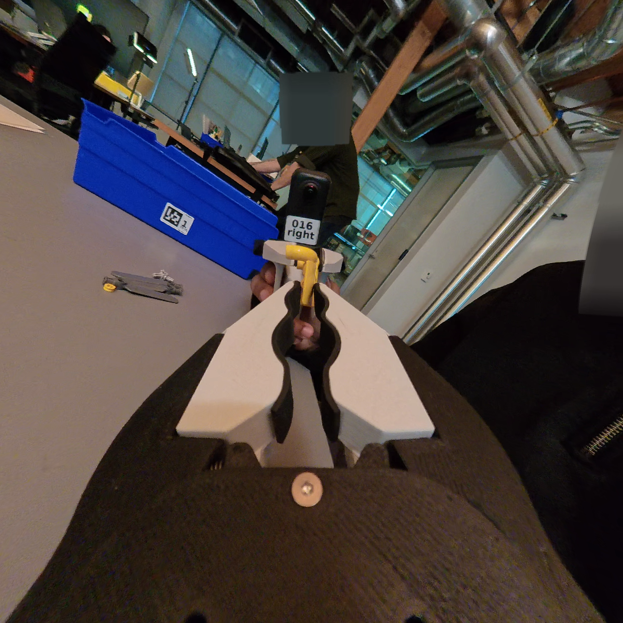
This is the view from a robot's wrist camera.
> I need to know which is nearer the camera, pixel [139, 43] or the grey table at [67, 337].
grey table at [67, 337]
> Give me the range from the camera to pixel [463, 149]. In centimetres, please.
316.1
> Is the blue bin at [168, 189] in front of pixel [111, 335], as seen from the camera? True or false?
False
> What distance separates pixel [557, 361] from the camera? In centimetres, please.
24.2
